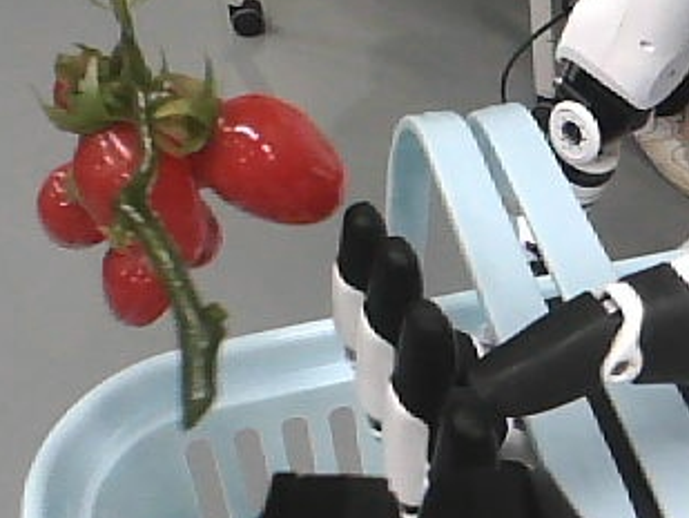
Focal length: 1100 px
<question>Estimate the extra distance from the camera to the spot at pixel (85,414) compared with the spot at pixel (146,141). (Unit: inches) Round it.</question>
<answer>4 inches</answer>
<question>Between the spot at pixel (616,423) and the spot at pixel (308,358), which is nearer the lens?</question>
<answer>the spot at pixel (616,423)</answer>
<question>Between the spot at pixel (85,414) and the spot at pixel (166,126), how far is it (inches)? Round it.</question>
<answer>5 inches</answer>
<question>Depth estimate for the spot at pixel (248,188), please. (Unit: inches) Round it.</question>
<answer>10 inches</answer>
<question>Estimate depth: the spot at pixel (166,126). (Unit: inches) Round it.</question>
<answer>10 inches</answer>
